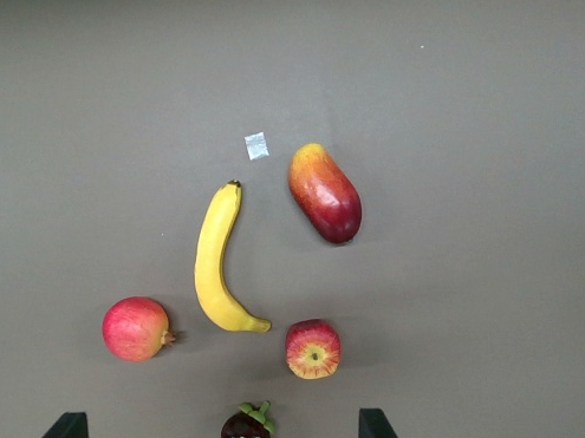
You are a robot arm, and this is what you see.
Tapping the banana on its right side as the camera sees it: will that move the banana away from the oblong red-and-yellow fruit at (324, 193)? yes
Suppose the banana stays put and the apple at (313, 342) gets nudged away from it. Seen from the camera, does the apple slide left or right? right
